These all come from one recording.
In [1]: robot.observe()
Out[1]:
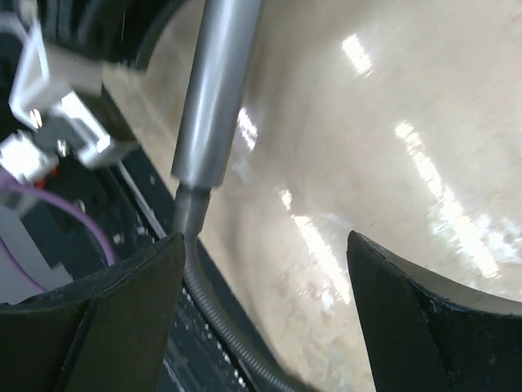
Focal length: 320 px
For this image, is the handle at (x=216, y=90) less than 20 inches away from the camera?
yes
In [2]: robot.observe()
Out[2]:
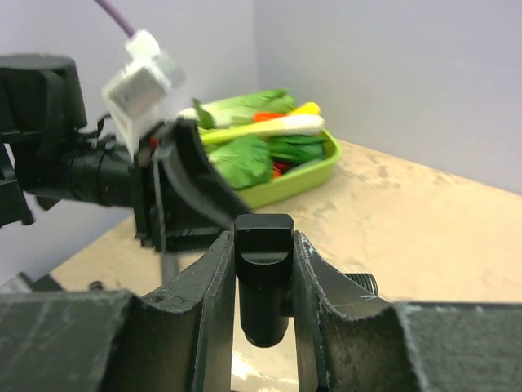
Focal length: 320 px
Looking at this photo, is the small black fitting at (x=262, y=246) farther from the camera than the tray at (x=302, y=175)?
no
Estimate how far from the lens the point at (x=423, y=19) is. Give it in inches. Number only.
24.0
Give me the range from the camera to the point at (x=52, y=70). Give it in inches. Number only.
8.9
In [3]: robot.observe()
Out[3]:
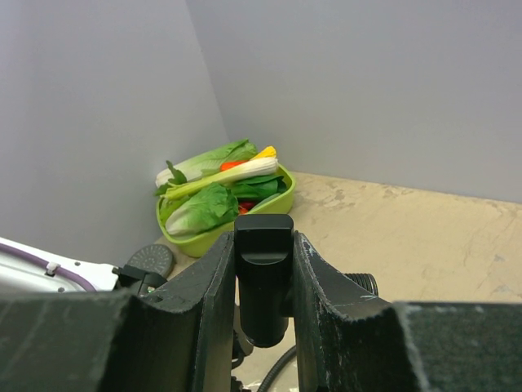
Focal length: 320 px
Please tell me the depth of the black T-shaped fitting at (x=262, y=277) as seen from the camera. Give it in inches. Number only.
5.2
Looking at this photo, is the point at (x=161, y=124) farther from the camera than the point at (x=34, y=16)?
yes
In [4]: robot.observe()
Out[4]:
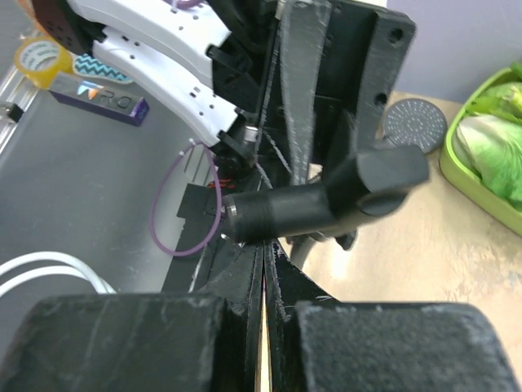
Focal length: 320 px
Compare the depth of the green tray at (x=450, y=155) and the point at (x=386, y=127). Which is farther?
point at (x=386, y=127)
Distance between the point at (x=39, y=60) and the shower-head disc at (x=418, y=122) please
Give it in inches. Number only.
30.3
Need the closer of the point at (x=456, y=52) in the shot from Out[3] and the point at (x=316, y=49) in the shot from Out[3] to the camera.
point at (x=456, y=52) in the shot from Out[3]
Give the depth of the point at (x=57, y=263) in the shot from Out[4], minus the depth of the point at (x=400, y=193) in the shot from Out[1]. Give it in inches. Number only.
11.4
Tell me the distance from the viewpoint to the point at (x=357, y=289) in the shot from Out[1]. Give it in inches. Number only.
5.1
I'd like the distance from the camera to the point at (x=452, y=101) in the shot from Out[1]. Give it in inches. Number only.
8.8
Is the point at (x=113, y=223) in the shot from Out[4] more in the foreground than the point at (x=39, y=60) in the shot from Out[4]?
yes
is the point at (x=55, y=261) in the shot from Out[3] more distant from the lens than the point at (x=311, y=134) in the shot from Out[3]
no
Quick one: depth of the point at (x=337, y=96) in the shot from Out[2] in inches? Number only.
32.1
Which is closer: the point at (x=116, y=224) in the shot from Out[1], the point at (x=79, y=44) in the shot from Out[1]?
point at (x=79, y=44) in the shot from Out[1]
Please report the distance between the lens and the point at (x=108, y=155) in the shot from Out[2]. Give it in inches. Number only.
10.6
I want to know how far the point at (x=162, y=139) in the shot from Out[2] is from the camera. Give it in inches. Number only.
9.9
